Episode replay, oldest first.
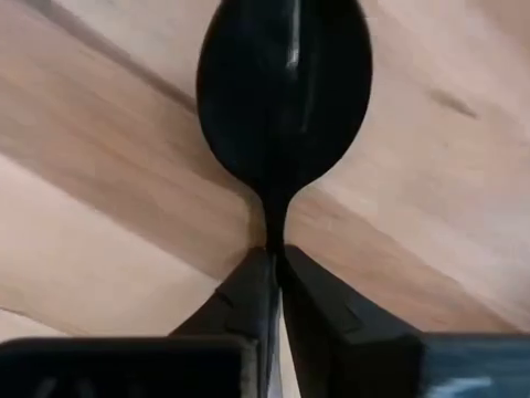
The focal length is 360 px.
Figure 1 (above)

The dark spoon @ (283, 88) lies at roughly 84 millimetres from the camera.
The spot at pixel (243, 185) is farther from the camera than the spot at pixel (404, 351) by 58 millimetres.
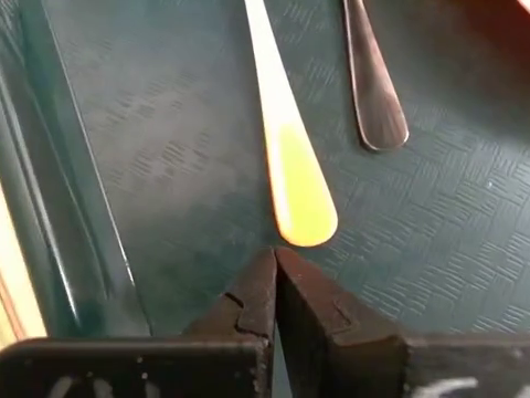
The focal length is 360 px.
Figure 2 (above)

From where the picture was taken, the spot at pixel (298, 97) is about 130 millimetres away.
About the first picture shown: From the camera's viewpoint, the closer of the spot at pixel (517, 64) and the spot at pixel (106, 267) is the spot at pixel (517, 64).
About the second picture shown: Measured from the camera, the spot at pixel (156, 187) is 124 millimetres away.
